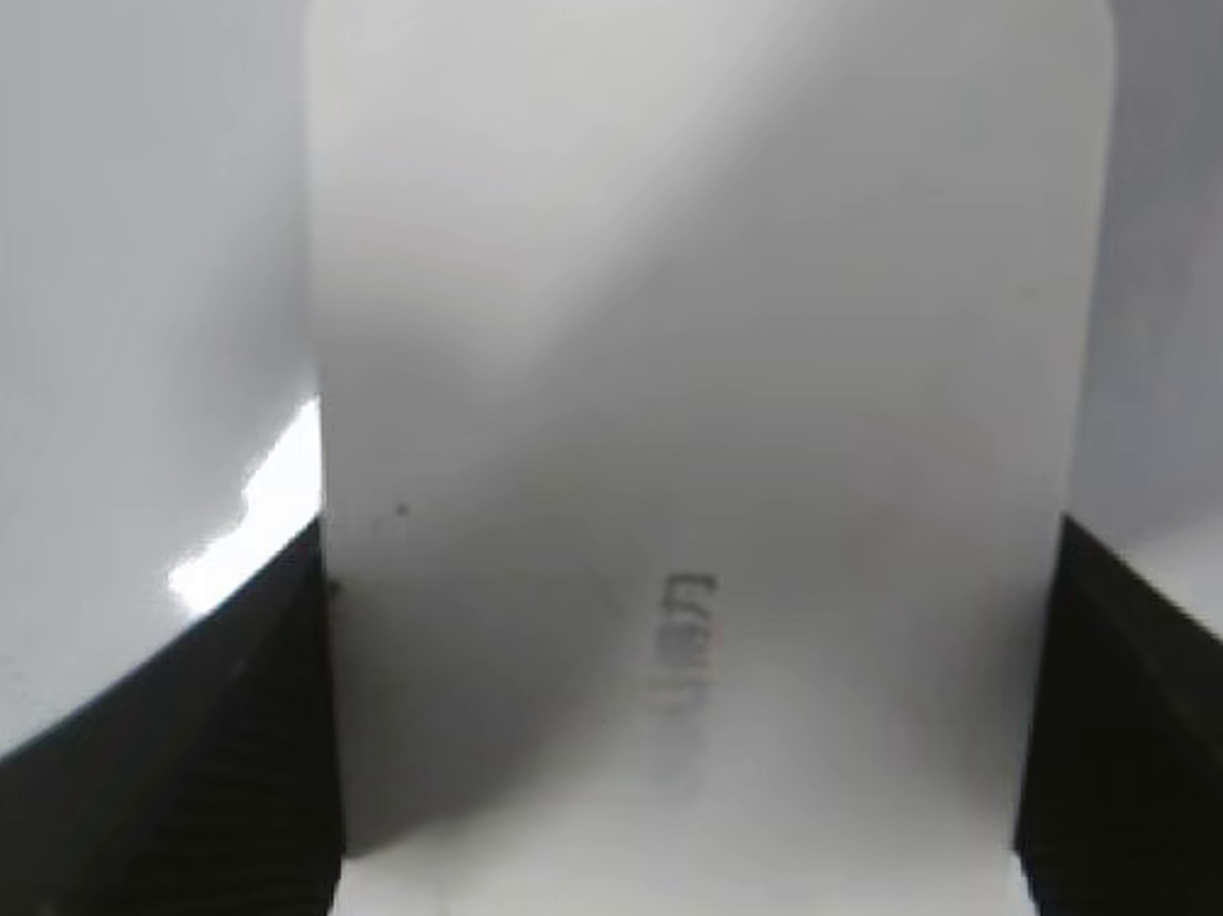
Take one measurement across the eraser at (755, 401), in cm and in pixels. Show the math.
Real span ~ 6.3 cm
Opposite edges: (322, 401), (1078, 401)
Span in pixels = 1078 - 322 = 756 px
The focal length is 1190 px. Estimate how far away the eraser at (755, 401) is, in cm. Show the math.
Distance from the camera = focal length * real span / span in pixels = 1190 * 6.3 / 756 = 9.9 cm
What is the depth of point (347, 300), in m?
0.099
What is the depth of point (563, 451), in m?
0.103
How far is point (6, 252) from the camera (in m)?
0.134
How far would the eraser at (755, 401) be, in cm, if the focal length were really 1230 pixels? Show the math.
Distance from the camera = focal length * real span / span in pixels = 1230 * 6.3 / 756 = 10.2 cm
